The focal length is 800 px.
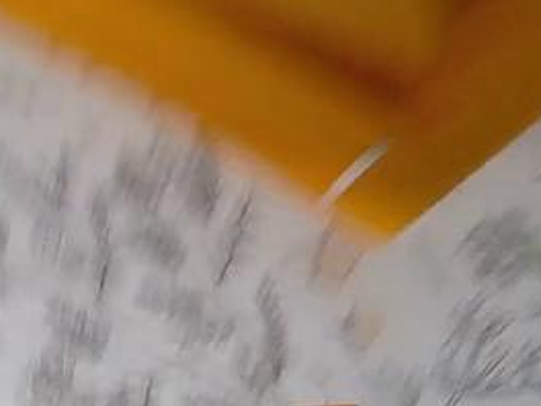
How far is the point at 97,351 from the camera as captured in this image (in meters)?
0.204

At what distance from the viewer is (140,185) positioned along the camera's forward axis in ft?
0.660

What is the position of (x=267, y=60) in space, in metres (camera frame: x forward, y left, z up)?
(0.157, 0.001, 0.027)

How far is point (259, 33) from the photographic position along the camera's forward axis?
16.2cm

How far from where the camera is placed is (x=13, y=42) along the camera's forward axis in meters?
0.198

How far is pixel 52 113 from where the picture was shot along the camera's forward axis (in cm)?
19.9

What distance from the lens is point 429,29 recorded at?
0.549ft

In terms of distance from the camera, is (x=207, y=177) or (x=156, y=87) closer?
(x=156, y=87)

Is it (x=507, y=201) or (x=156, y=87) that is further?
(x=507, y=201)

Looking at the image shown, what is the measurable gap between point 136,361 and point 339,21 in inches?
3.86

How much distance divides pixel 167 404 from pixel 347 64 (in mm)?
98

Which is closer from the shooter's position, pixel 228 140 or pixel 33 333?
pixel 228 140

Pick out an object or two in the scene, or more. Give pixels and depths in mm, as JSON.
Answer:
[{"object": "orange bin", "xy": [146, 31], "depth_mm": 156}]

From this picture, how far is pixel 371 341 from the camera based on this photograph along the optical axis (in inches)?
8.08

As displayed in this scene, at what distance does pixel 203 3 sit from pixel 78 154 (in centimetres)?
5.9

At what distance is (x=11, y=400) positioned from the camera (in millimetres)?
204

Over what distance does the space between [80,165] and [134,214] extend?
0.060 feet

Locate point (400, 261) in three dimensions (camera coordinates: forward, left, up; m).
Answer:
(0.204, -0.031, -0.015)
